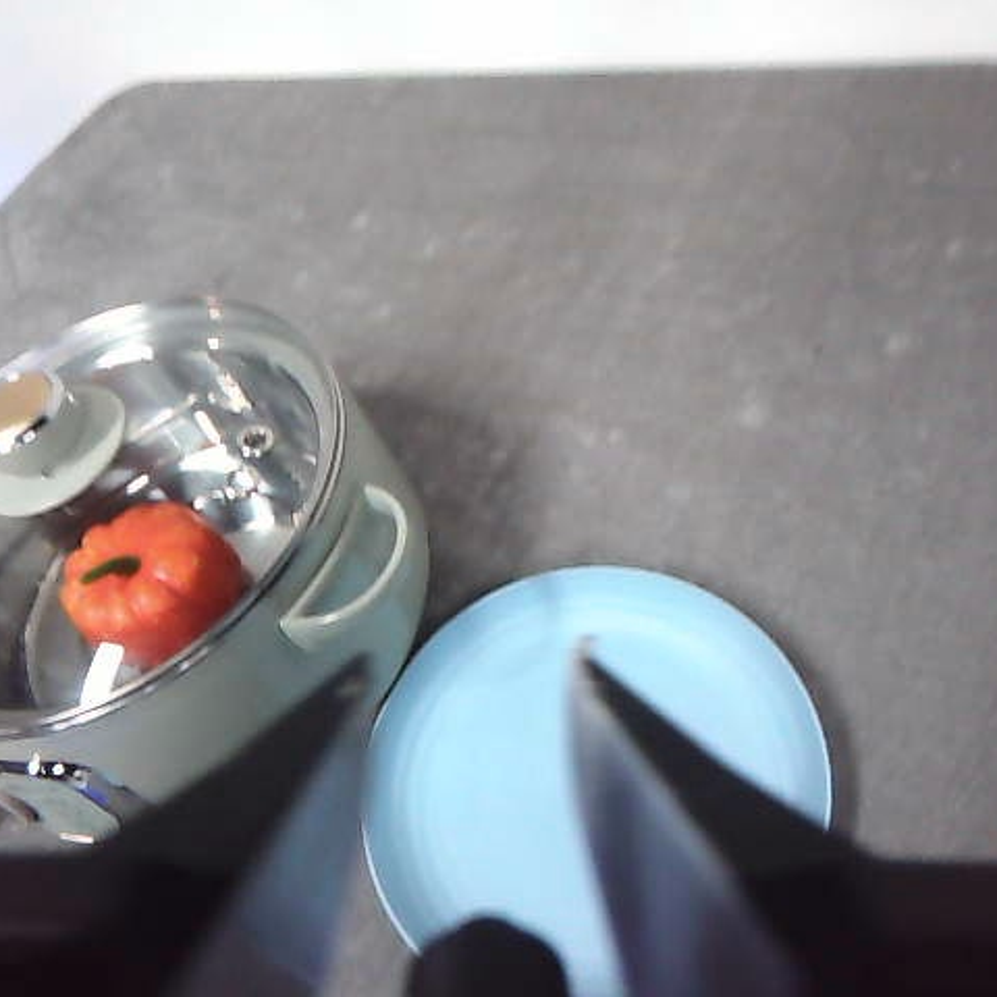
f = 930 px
Q1. how far is the blue plate at (x=472, y=829) away from the gripper tips
(Unit: cm)
A1. The gap from the gripper tips to the blue plate at (x=472, y=829) is around 31.3 centimeters.

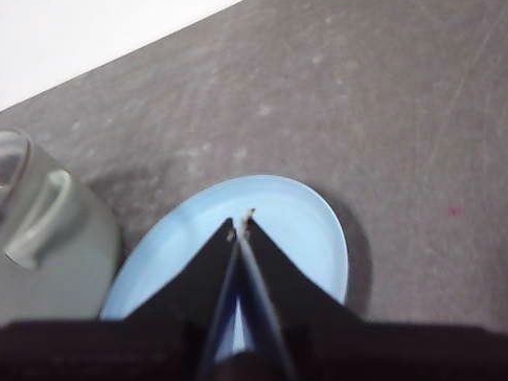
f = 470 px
Q2. how far is the blue plate at (x=295, y=216) away from the gripper tips
(Unit: cm)
A2. The gap from the gripper tips to the blue plate at (x=295, y=216) is around 24.2 centimeters.

